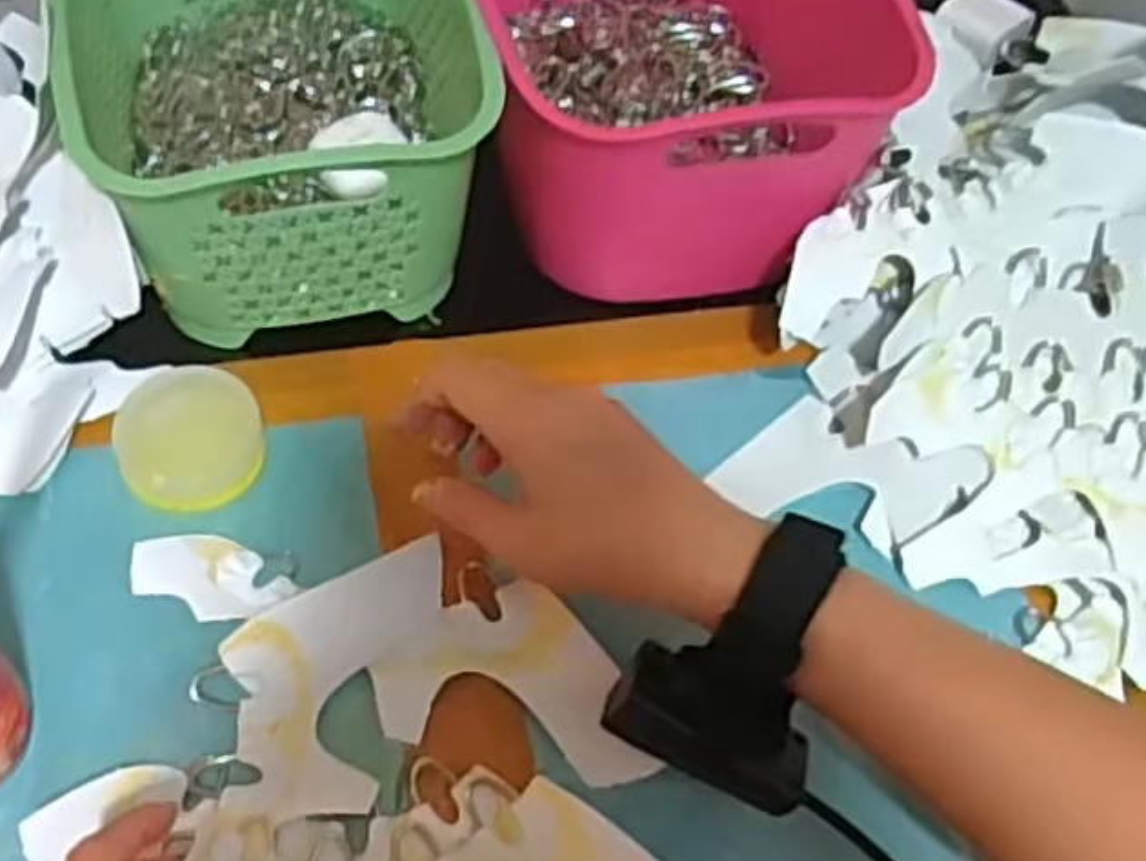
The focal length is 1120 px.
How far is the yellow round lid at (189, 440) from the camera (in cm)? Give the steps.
Edges: (110, 439), (267, 439)
Actual span: about 7.3 cm
Span in pixels = 267 - 110 = 157 px
Depth = focal length * actual span / span in pixels = 1120 * 7.3 / 157 = 52.1 cm
